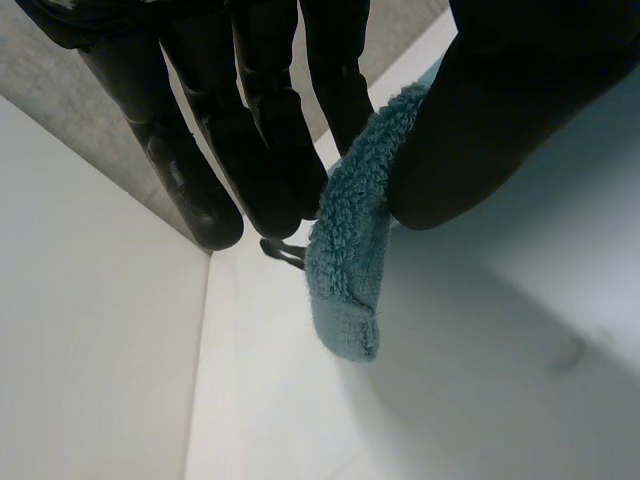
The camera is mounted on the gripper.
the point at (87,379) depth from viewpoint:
33 cm
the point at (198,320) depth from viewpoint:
51 cm
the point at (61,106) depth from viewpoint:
58 cm
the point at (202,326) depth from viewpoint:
50 cm
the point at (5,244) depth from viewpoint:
37 cm
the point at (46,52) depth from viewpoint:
55 cm
